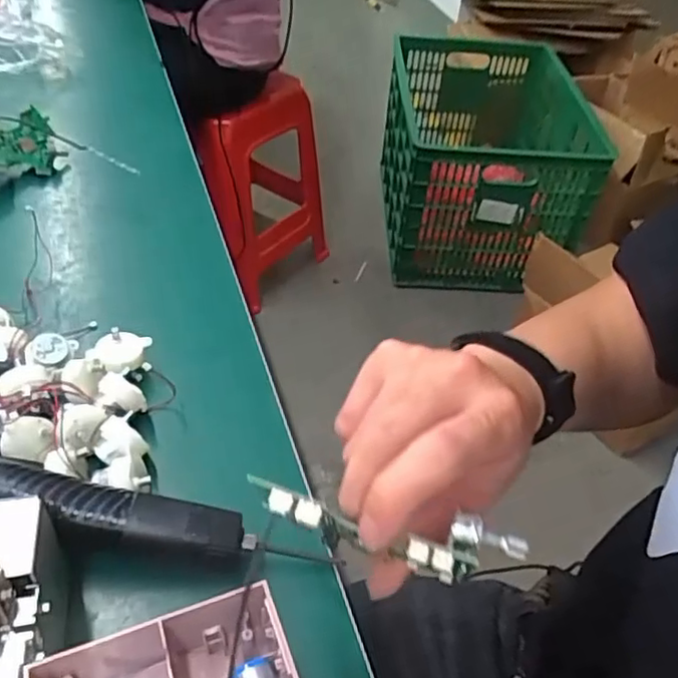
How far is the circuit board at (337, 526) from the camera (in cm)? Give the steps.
Edges: (268, 510), (526, 559)
True size ≈ 9.3 cm
Size in the image = √((526 − 268)² + (559 − 510)²) = 263 px
Focal length ≈ 630 px
Depth = focal length × true size ÷ size in the image = 630 × 9.3 ÷ 263 = 22.3 cm
